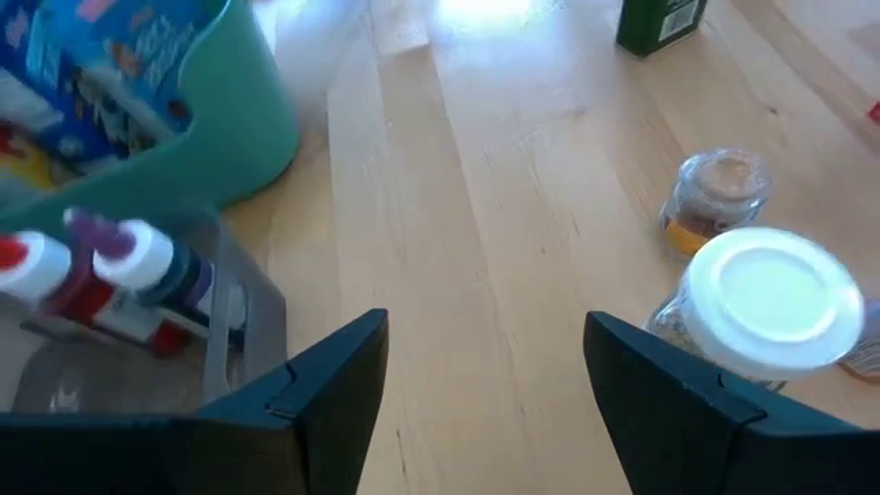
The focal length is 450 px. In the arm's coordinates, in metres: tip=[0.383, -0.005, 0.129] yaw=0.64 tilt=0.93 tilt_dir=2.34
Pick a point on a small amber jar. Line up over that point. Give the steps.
Small amber jar: at (715, 200)
Where the gripper would land: (511, 432)
Error right in the image ≈ 0.106 m
Error up in the image ≈ 0.088 m
Image right, in the arm's axes = (cos(yaw), sin(yaw)) = (cos(0.64), sin(0.64)) = (0.802, 0.597)
Image up, in the arm's axes = (-sin(yaw), cos(yaw)) = (-0.597, 0.802)
Move = error right · image right + error up · image up = 0.106 · (0.802, 0.597) + 0.088 · (-0.597, 0.802) = (0.032, 0.134) m
Target = tip + move = (0.383, -0.005) + (0.032, 0.134) = (0.415, 0.129) m
Distance to move = √(0.032² + 0.134²) = 0.138 m
Lined up before the move (within 0.02 m)? 0.138 ≥ 0.02, so no
